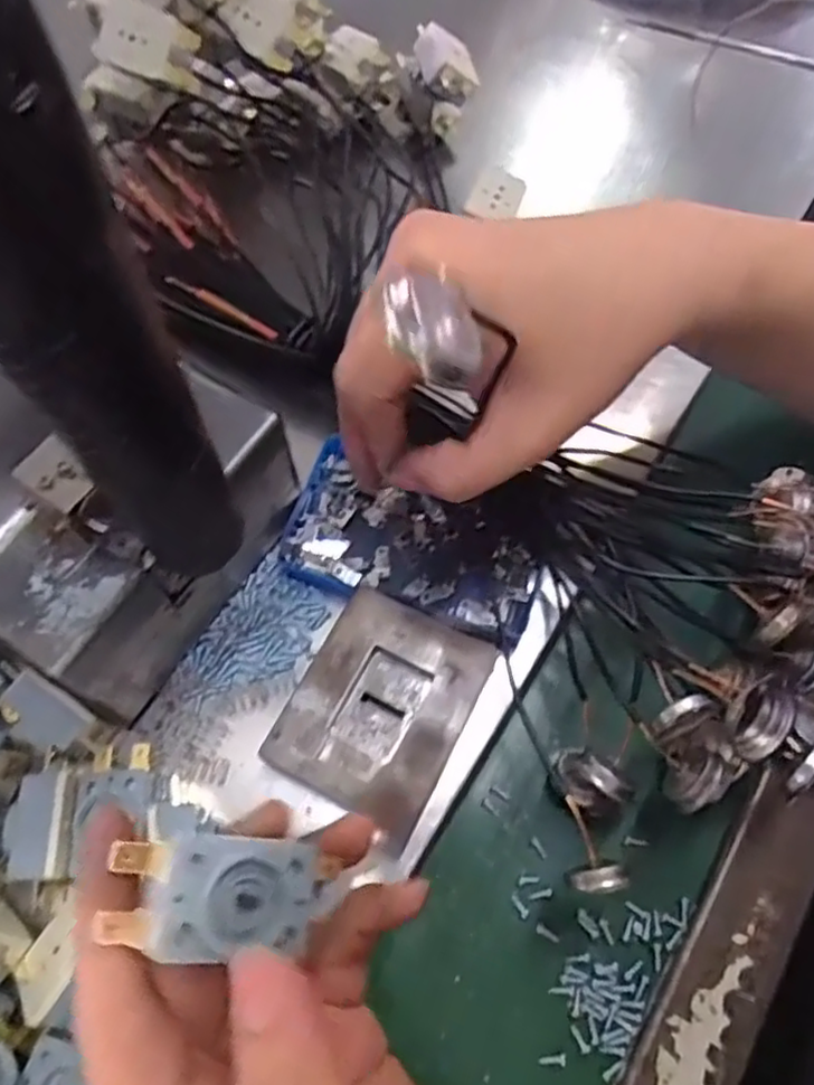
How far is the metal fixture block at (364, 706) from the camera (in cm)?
30.2
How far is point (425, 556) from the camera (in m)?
0.34
